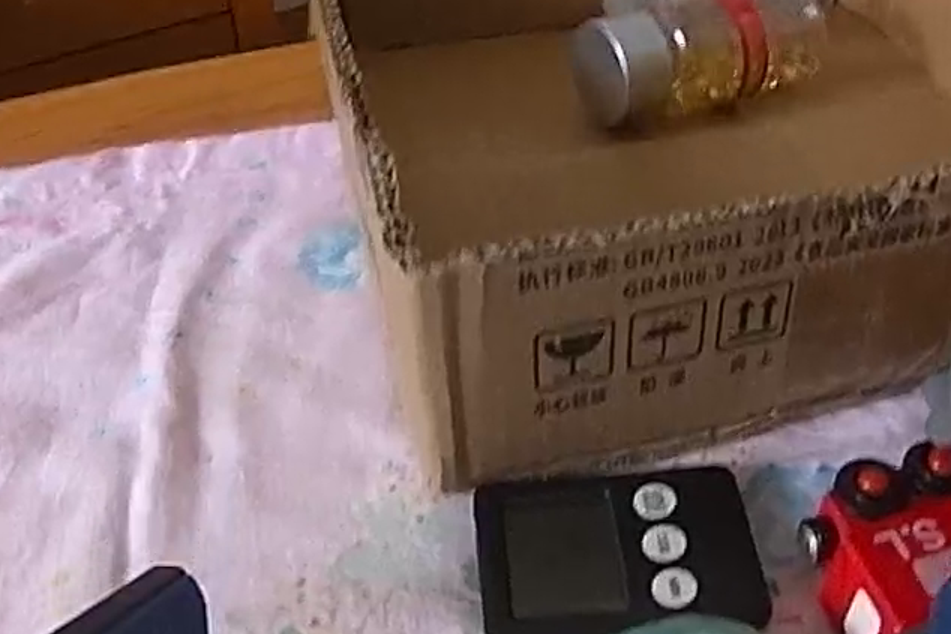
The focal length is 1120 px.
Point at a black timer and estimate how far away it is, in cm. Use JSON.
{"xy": [614, 562], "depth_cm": 26.8}
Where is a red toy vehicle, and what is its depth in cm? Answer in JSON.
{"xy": [914, 552], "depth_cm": 24.6}
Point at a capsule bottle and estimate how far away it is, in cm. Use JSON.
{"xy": [701, 51], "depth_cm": 39.5}
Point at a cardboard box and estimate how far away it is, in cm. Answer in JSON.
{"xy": [734, 269], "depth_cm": 27.2}
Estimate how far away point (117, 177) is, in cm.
40.8
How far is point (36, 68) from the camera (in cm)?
107.0
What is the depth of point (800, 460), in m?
0.31
